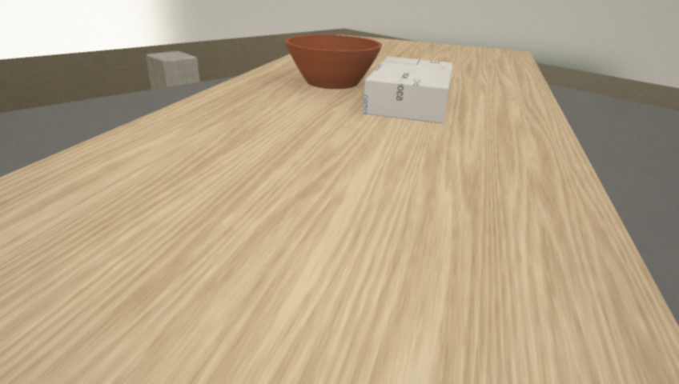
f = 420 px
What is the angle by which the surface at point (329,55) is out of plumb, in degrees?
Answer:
20
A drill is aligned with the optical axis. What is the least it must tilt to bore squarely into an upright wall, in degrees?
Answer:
28
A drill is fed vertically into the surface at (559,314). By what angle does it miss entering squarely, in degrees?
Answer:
0
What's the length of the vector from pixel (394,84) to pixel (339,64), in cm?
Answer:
7.6
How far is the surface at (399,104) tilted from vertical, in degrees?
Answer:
0
